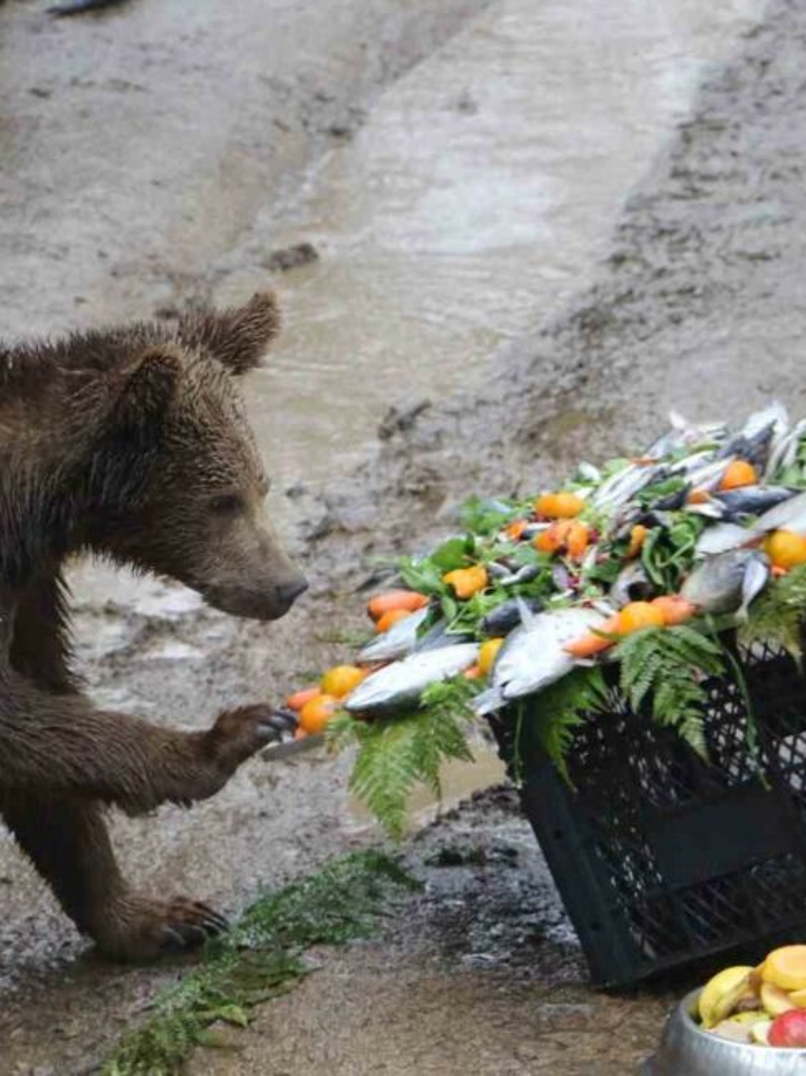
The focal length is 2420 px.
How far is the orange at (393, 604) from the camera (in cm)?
530.1
